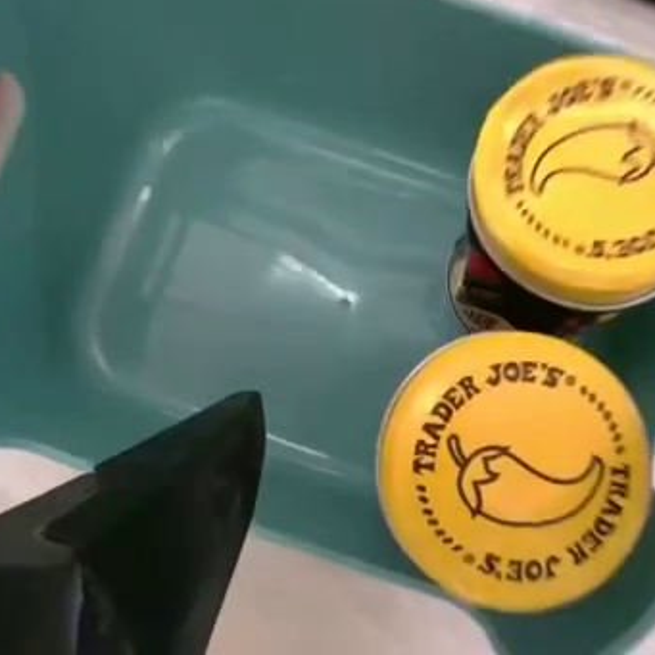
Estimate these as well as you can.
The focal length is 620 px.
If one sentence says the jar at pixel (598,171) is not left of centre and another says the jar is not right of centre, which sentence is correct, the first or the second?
the first
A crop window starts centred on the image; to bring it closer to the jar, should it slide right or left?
right
